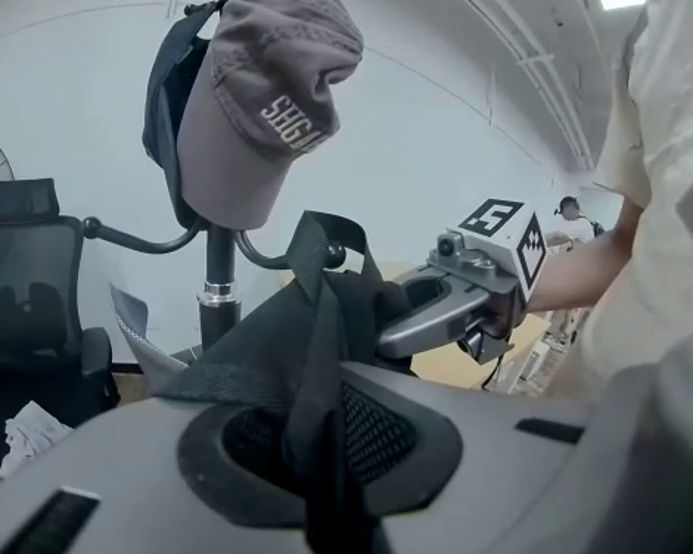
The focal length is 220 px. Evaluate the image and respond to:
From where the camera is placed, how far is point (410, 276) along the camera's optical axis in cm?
25.6

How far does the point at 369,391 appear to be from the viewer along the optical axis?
0.088 meters

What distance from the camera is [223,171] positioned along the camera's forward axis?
14.9 cm

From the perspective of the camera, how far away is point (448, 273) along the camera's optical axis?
0.745 ft

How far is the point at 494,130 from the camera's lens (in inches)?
66.65

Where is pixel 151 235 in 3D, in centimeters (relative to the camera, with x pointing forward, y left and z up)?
(83.9, 97.0, 18.8)

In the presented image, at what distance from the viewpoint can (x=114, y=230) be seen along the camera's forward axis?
5.38 inches

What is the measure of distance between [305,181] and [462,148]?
135.1cm

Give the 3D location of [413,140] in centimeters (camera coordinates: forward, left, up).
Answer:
(134.4, -48.7, 90.8)

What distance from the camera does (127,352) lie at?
96.3cm

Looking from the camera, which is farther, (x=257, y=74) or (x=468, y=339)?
(x=468, y=339)

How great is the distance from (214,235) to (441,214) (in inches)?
69.99

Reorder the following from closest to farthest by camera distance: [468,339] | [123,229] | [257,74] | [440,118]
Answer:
[257,74] → [468,339] → [123,229] → [440,118]

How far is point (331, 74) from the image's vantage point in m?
0.116

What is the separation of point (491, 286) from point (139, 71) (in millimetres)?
1502

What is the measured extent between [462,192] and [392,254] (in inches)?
32.85

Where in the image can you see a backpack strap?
(317, 311)

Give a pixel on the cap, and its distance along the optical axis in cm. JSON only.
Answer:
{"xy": [267, 105], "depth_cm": 12.4}

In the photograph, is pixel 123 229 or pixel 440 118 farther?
pixel 440 118
